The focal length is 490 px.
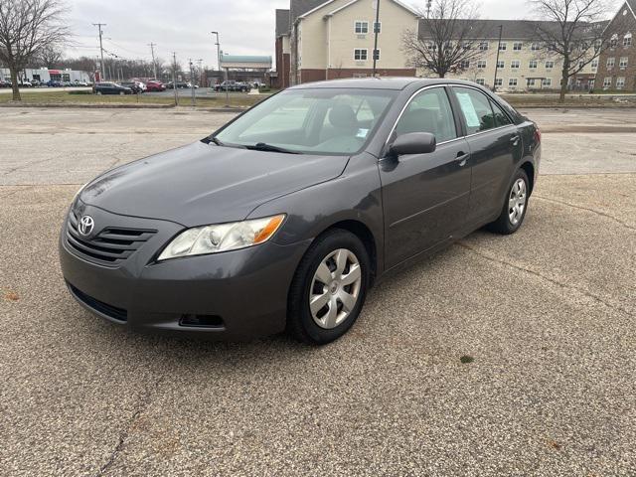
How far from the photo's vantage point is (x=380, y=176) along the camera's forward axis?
3168 mm

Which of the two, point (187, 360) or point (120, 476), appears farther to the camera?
point (187, 360)

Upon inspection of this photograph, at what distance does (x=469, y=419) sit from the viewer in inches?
93.2

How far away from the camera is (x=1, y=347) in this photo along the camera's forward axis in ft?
9.71

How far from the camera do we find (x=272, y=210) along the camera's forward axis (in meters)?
2.58

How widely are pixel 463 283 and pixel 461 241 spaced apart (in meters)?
1.14

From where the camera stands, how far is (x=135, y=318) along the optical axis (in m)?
2.54

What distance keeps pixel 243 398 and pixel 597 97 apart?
5373cm

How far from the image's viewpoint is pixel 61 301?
3.56 meters

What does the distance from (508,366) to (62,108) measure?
29.9 m

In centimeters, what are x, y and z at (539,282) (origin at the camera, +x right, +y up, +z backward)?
(180, -36, -398)

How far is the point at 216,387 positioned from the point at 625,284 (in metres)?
3.34

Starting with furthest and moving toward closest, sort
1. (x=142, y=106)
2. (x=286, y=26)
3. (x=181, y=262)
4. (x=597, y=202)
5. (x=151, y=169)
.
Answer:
1. (x=286, y=26)
2. (x=142, y=106)
3. (x=597, y=202)
4. (x=151, y=169)
5. (x=181, y=262)

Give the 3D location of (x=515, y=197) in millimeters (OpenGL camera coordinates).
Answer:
(2052, 429, -5090)

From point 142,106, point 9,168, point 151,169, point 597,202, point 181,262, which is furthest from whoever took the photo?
point 142,106

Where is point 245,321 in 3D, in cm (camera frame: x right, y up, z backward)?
(-38, -43, -255)

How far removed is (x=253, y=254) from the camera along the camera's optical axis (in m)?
2.47

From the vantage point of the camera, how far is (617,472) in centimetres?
205

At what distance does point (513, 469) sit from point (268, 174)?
77.0 inches

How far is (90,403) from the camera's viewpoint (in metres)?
2.45

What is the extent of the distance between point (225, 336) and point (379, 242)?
3.95 ft

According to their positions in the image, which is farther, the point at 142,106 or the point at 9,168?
the point at 142,106

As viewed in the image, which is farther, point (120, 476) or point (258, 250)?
point (258, 250)
